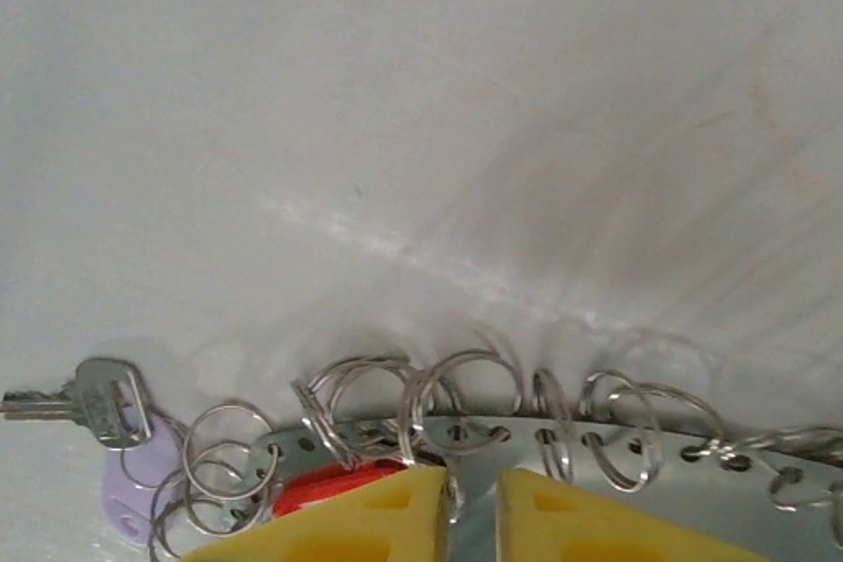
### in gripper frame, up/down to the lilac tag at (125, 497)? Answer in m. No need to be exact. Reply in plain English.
Should be 0.07 meters down.

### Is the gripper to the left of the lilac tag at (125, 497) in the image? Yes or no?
no

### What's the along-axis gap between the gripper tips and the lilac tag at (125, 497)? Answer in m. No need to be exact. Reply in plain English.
Roughly 0.06 meters.

